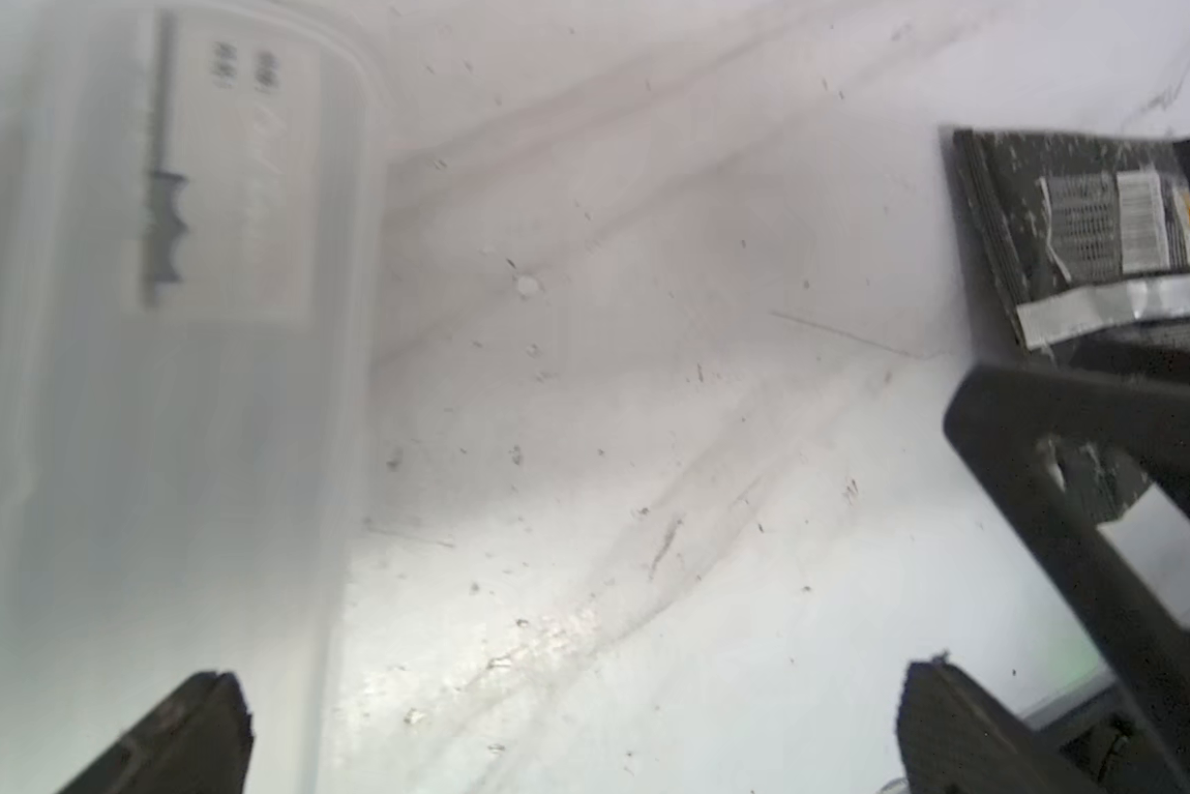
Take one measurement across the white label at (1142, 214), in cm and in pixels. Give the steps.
Physical span ≈ 4.7 cm
Endpoints: (1140, 171), (1146, 271)
Span in pixels = √((1146 - 1140)² + (271 - 171)²) = 100 px
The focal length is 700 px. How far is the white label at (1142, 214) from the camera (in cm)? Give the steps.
Depth = focal length · physical span / span in pixels = 700 · 4.7 / 100 = 32.9 cm
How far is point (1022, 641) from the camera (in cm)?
29.6
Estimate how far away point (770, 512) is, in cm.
24.2
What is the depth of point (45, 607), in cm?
15.0
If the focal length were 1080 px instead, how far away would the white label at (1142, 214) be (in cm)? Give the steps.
Depth = focal length · physical span / span in pixels = 1080 · 4.7 / 100 = 50.8 cm
